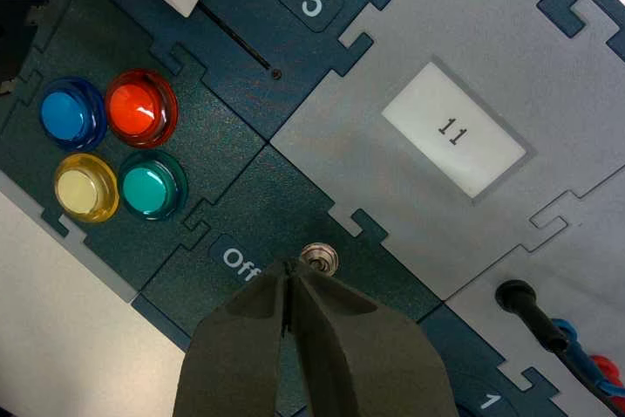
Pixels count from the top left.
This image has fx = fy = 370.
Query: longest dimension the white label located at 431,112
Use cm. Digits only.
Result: 4.7
